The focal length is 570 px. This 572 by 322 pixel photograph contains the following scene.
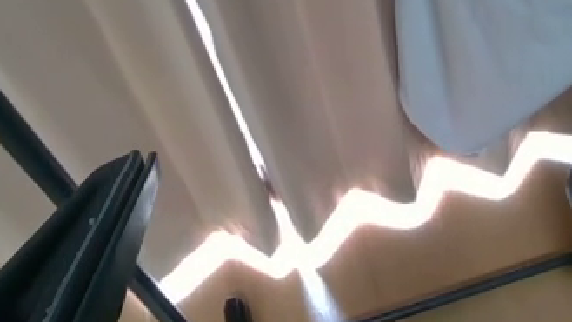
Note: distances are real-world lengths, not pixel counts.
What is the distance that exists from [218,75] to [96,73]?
0.144 meters

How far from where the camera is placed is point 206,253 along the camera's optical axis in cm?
97.6

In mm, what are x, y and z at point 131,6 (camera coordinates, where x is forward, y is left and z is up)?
(642, 171, 171)

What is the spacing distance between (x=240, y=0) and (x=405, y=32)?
0.671 ft

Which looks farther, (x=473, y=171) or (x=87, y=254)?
(x=473, y=171)

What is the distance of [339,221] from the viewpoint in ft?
3.226

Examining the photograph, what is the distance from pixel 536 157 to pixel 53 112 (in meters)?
0.774

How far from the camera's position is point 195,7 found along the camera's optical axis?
651 millimetres

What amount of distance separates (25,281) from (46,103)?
62.9 centimetres

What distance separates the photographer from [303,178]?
2.884 ft

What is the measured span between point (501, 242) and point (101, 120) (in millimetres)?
634

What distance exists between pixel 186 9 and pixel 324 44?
0.595ft

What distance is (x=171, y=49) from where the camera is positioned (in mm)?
684

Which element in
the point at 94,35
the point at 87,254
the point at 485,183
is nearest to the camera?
the point at 87,254

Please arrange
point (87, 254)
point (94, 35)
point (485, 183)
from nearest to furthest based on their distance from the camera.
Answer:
point (87, 254)
point (94, 35)
point (485, 183)

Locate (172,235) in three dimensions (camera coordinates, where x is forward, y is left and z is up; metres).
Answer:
(0.919, 0.183, -0.122)

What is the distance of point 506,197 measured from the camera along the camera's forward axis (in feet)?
3.098

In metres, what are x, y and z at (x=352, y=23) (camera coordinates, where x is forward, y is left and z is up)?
(0.709, -0.083, 0.172)

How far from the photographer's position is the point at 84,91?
701 millimetres

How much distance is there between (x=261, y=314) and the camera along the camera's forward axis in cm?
91.7

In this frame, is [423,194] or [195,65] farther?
[423,194]

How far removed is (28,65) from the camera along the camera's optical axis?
2.157ft

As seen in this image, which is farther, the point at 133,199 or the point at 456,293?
the point at 456,293
